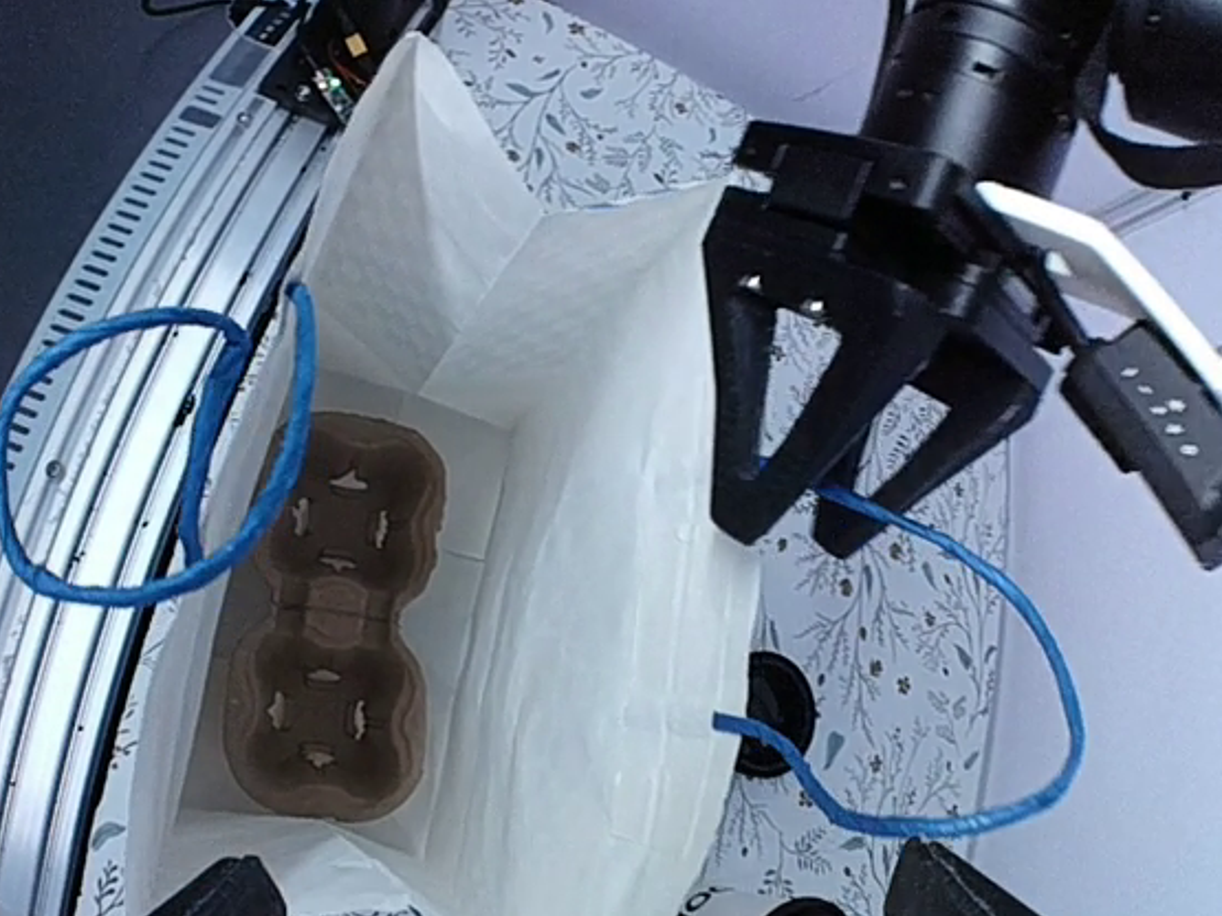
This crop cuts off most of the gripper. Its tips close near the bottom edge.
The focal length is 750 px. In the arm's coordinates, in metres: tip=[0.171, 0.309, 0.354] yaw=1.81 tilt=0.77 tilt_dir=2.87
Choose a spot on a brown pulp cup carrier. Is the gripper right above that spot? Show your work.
Brown pulp cup carrier: pixel (324, 712)
Spot straight below the gripper: (320, 733)
Offset right in the image ≈ 0.002 m
Offset up in the image ≈ 0.012 m
Image right, in the arm's axes = (cos(yaw), sin(yaw)) = (cos(1.81), sin(1.81)) = (-0.237, 0.972)
Image up, in the arm's axes = (-sin(yaw), cos(yaw)) = (-0.972, -0.237)
Move = offset right × image right + offset up × image up = 0.002 × (-0.237, 0.972) + 0.012 × (-0.972, -0.237) = (-0.012, -0.001) m
New position = tip + move = (0.171, 0.309) + (-0.012, -0.001) = (0.159, 0.308) m
Length of the move = √((-0.012)² + (-0.001)²) = 0.012 m
Lined up (within 0.02 m)? 0.012 < 0.02, so yes
